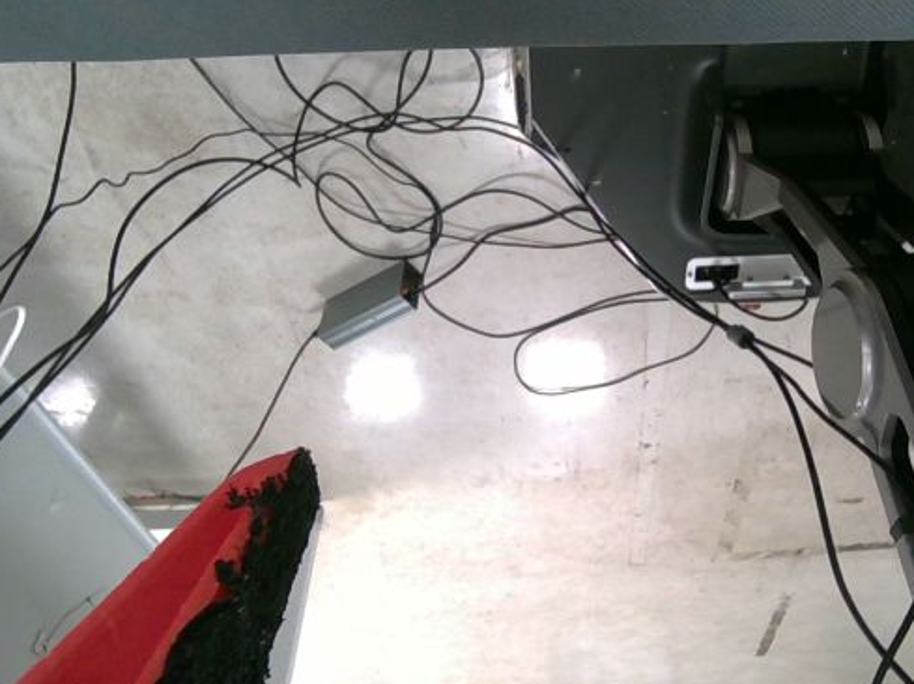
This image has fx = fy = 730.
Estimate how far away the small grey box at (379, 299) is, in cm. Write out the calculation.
Real size ≈ 22.2 cm
Edges: (318, 330), (420, 279)
Size in the image = √((420 - 318)² + (330 - 279)²) = 114 px
Depth = focal length · real size / size in the image = 730 · 22.2 / 114 = 142.2 cm
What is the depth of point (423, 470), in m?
1.883
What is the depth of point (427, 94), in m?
1.137
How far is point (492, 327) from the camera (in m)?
1.512
